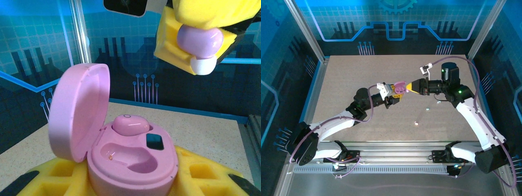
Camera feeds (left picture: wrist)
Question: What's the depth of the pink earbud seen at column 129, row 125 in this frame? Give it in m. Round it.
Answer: 0.08 metres.

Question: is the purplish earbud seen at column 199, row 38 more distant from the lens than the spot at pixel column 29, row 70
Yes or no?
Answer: No.

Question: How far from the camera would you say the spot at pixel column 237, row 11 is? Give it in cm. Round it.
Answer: 7 centimetres.

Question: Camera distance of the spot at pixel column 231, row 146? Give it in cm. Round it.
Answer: 46 centimetres.

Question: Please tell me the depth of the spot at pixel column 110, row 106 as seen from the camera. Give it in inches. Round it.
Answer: 29 inches.

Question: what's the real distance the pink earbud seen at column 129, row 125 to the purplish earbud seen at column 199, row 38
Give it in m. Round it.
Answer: 0.05 metres.

